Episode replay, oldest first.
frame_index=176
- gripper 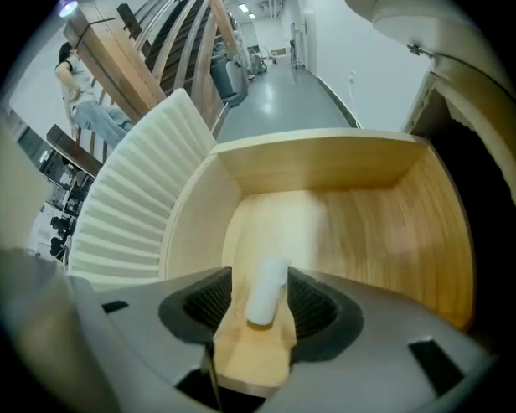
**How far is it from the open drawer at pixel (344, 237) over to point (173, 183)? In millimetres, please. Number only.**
216

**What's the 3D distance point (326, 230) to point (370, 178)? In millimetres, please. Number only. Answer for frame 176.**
102

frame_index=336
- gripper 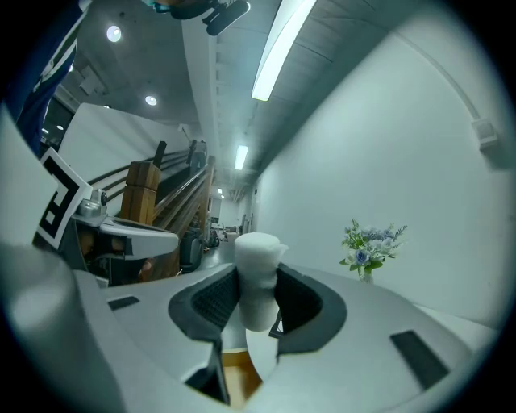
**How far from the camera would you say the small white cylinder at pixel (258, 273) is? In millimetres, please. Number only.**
94

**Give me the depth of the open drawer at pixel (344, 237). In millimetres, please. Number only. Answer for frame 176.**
152

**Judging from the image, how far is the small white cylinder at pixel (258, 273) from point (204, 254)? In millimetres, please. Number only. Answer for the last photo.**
2934

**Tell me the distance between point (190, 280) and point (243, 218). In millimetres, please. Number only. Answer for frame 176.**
146

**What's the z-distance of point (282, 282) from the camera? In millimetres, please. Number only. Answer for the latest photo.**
91

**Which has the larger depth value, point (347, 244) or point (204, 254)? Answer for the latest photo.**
point (204, 254)

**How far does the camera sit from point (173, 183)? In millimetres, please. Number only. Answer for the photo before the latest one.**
113

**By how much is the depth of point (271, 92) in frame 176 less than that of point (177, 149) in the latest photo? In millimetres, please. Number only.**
1633

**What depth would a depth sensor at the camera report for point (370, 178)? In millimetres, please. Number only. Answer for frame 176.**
143

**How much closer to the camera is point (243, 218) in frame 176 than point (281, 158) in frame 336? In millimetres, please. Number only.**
1573

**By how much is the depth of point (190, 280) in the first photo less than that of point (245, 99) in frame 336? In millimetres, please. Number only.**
1242

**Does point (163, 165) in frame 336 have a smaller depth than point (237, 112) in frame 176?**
No.

